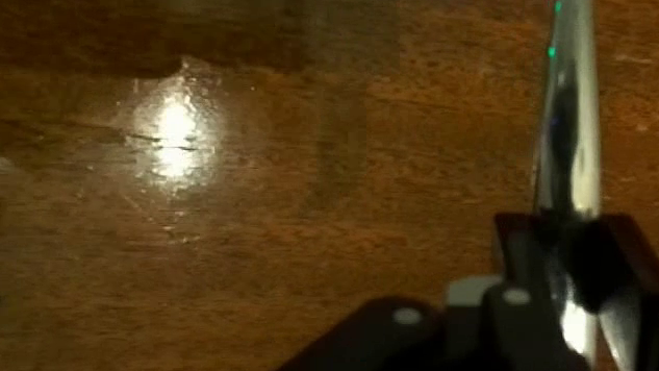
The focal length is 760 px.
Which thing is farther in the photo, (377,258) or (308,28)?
(377,258)

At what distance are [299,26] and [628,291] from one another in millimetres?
133

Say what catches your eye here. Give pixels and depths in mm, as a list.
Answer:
- silver spoon [572, 57]: 157 mm

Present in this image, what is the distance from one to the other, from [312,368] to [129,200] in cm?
13.8

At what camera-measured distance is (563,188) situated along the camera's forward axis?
0.159 metres

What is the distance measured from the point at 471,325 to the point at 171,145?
13.1 cm

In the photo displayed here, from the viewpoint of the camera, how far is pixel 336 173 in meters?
0.253

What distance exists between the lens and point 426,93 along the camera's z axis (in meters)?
0.254

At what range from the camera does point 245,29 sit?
8.95 inches

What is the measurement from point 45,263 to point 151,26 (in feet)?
0.245

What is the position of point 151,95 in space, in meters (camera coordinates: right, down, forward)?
(-0.050, -0.026, 0.225)

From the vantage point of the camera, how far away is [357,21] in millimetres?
238

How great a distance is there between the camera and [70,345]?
0.242 meters

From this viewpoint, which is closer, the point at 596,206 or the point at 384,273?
the point at 596,206

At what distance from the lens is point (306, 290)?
26.3 cm

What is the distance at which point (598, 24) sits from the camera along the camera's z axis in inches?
10.53

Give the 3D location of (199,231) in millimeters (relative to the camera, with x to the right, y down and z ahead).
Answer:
(-40, 14, 243)

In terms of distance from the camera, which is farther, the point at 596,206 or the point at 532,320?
the point at 596,206
